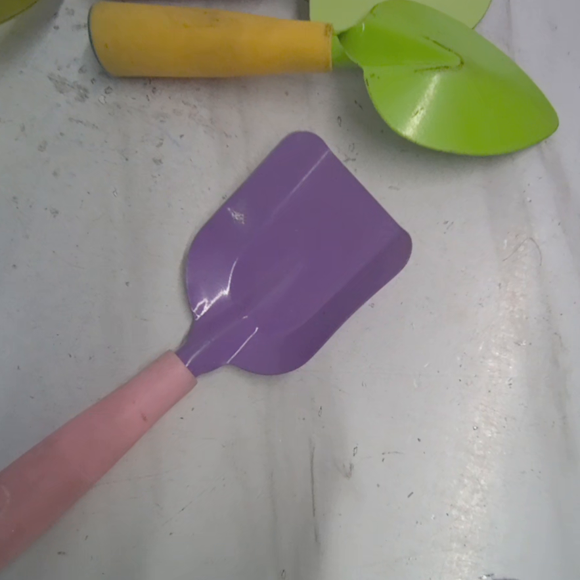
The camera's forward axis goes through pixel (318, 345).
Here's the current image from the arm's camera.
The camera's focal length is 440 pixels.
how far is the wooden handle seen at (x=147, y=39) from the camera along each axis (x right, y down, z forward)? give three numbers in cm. -7.7, -11.7, 17.7
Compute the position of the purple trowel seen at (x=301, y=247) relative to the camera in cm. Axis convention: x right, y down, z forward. -1.6, -4.2, 18.7
